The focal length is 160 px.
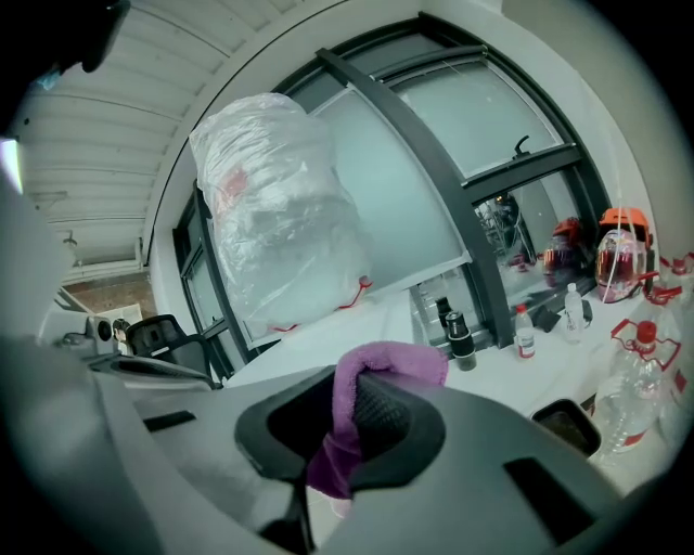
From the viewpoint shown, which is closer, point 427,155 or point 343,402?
point 343,402

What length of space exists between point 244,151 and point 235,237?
13.2cm

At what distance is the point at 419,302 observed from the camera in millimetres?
823

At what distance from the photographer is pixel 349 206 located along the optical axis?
0.235m

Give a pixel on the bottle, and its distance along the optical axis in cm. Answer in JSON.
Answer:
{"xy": [461, 343], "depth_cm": 52.4}

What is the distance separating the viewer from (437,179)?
55.5 cm

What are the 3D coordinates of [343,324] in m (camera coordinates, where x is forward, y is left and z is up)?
(0.219, 0.006, -0.056)

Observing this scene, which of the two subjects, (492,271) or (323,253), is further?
(492,271)

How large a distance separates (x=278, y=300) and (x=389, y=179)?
769mm

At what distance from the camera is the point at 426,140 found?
0.527 meters

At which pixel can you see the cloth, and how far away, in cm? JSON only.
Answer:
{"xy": [346, 395], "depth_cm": 9.0}

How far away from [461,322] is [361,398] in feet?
2.013

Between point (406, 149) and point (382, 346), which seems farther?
point (406, 149)

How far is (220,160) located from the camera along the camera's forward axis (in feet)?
0.605

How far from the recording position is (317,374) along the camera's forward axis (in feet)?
0.304

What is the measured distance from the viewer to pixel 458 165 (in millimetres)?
518

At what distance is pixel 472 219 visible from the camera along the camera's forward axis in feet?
1.725

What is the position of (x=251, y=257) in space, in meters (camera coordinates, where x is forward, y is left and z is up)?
(0.188, 0.121, 0.033)

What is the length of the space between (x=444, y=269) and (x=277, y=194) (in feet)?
2.336
